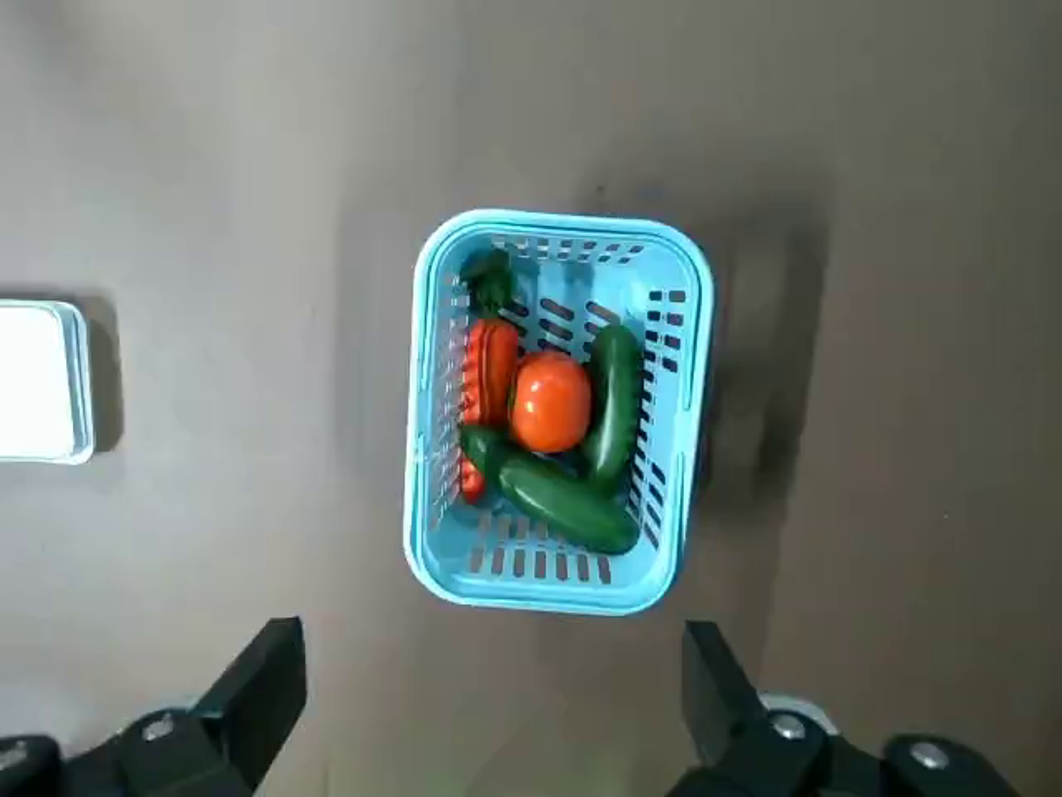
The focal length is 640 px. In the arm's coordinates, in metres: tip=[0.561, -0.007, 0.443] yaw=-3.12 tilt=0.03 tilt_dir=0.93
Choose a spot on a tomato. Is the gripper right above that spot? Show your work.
Tomato: pixel (551, 402)
Spot straight below the gripper: (533, 405)
Offset right in the image ≈ 0.014 m
Offset up in the image ≈ 0.002 m
Image right, in the arm's axes = (cos(yaw), sin(yaw)) = (cos(-3.12), sin(-3.12)) = (-1.000, -0.022)
Image up, in the arm's axes = (-sin(yaw), cos(yaw)) = (0.022, -1.000)
Move = offset right * image right + offset up * image up = 0.014 * (-1.000, -0.022) + 0.002 * (0.022, -1.000) = (-0.014, -0.002) m
New position = tip + move = (0.561, -0.007) + (-0.014, -0.002) = (0.547, -0.009) m
Distance to move = sqrt((-0.014)^2 + (-0.002)^2) = 0.014 m
Lined up (within 0.02 m)? 0.014 < 0.02, so yes
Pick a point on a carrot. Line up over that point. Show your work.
Carrot: pixel (485, 381)
Spot straight below the gripper: (533, 405)
Offset right in the image ≈ -0.042 m
Offset up in the image ≈ 0.016 m
Image right, in the arm's axes = (cos(yaw), sin(yaw)) = (cos(-3.12), sin(-3.12)) = (-1.000, -0.022)
Image up, in the arm's axes = (-sin(yaw), cos(yaw)) = (0.022, -1.000)
Move = offset right * image right + offset up * image up = -0.042 * (-1.000, -0.022) + 0.016 * (0.022, -1.000) = (0.042, -0.015) m
New position = tip + move = (0.561, -0.007) + (0.042, -0.015) = (0.603, -0.022) m
Distance to move = sqrt(0.042^2 + (-0.015)^2) = 0.045 m
Lined up before the move (within 0.02 m)? 0.045 >= 0.02, so no
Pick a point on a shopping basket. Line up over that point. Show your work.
Shopping basket: pixel (435, 576)
Spot straight below the gripper: (533, 405)
Offset right in the image ≈ -0.070 m
Offset up in the image ≈ -0.115 m
Image right, in the arm's axes = (cos(yaw), sin(yaw)) = (cos(-3.12), sin(-3.12)) = (-1.000, -0.022)
Image up, in the arm's axes = (-sin(yaw), cos(yaw)) = (0.022, -1.000)
Move = offset right * image right + offset up * image up = -0.070 * (-1.000, -0.022) + (-0.115) * (0.022, -1.000) = (0.067, 0.117) m
New position = tip + move = (0.561, -0.007) + (0.067, 0.117) = (0.628, 0.110) m
Distance to move = sqrt(0.067^2 + 0.117^2) = 0.135 m
Lined up before the move (within 0.02 m)? 0.135 >= 0.02, so no
